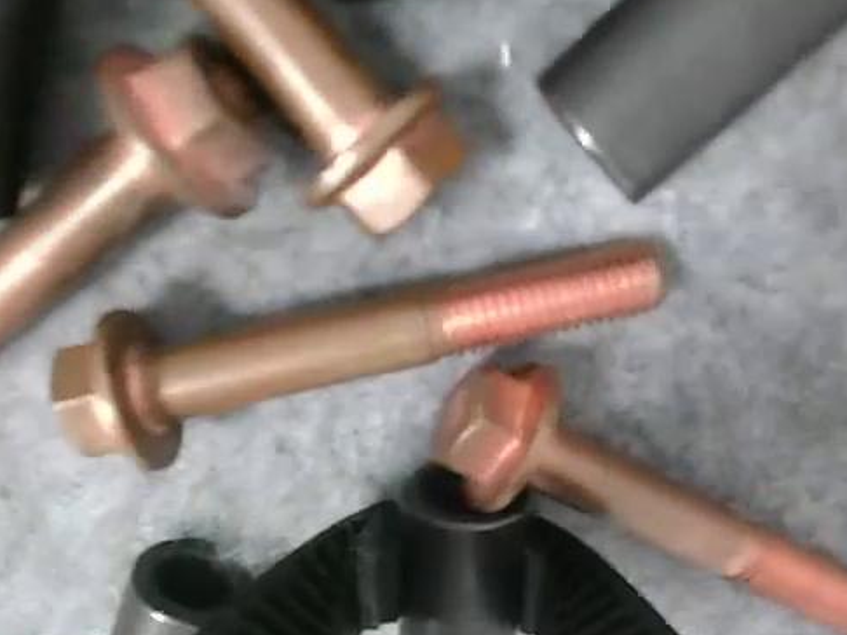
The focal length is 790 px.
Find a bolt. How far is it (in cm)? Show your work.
Location: (124, 391)
Edge pixels: (52, 401), (546, 332)
Size in pixels = sqrt((546 - 52)**2 + (401 - 332)**2) = 499 px
True size ~ 6.9 cm
Distance = focal length * true size / size in pixels = 790 * 6.9 / 499 = 10.9 cm
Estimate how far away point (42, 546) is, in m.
0.134
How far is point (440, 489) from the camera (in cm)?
11.7
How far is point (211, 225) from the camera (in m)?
0.117
